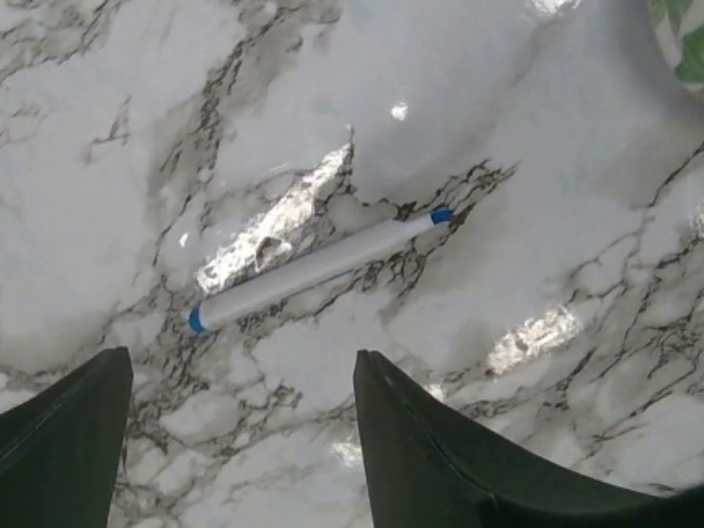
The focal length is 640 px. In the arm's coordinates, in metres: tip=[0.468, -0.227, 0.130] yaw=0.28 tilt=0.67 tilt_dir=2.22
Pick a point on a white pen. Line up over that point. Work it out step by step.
White pen: pixel (378, 242)
Going straight down, the gripper lands at: (327, 262)
Gap right in the image ≈ 0.020 m
Gap up in the image ≈ 0.010 m
Image right, in the arm's axes = (cos(yaw), sin(yaw)) = (cos(0.28), sin(0.28)) = (0.961, 0.276)
Image up, in the arm's axes = (-sin(yaw), cos(yaw)) = (-0.276, 0.961)
Move = gap right * image right + gap up * image up = 0.020 * (0.961, 0.276) + 0.010 * (-0.276, 0.961) = (0.016, 0.015) m
Target = tip + move = (0.468, -0.227) + (0.016, 0.015) = (0.484, -0.212) m
Length of the move = sqrt(0.016^2 + 0.015^2) = 0.022 m
Lined up already (within 0.02 m)? 0.022 >= 0.02, so no
